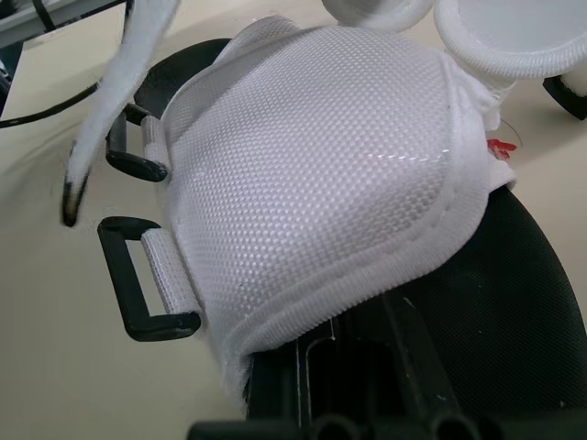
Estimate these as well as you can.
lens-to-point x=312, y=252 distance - 6cm
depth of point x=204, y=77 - 11cm
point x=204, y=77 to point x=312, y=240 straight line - 7cm
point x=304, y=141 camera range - 7cm
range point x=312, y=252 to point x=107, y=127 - 6cm
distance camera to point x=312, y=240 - 6cm
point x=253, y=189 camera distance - 7cm
